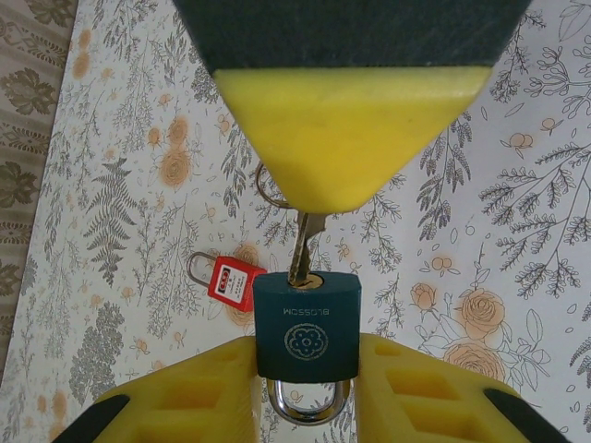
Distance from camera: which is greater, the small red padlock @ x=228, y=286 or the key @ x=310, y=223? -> the small red padlock
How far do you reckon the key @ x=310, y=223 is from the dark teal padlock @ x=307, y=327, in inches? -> about 0.9 inches
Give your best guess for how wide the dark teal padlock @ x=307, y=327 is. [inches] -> about 0.9 inches
